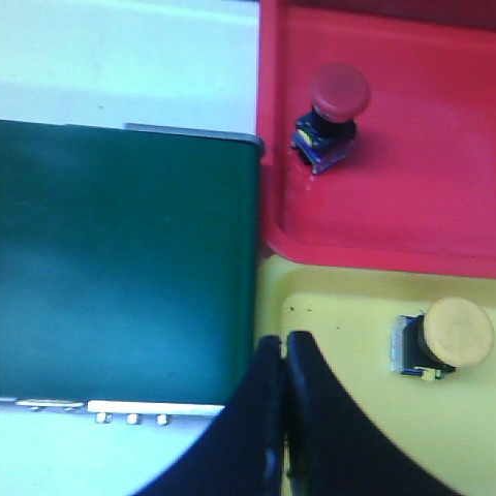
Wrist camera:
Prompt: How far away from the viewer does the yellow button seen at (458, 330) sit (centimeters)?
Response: 27.1 centimeters.

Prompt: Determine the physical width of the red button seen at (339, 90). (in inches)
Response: 1.4 inches.

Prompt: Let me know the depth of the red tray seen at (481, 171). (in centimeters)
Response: 39.7 centimeters.

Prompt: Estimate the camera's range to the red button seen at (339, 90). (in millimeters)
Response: 311 millimeters.

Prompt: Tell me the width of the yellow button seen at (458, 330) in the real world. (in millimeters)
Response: 38 millimeters.

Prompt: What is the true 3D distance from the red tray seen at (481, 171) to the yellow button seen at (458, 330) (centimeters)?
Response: 17.3 centimeters.

